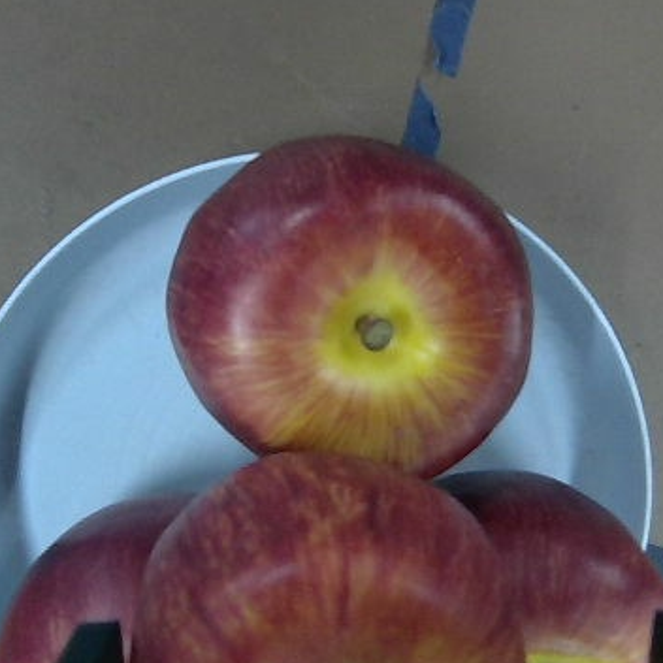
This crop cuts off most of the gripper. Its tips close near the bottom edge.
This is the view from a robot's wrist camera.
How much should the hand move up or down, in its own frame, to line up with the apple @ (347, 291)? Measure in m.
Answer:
up: 0.064
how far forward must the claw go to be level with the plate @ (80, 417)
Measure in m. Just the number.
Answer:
0.074
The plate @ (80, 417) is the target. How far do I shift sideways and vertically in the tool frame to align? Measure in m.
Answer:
left: 0.075, up: 0.026
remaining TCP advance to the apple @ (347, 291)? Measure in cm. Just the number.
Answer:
1.1
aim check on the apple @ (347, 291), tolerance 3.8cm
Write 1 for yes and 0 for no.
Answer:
0
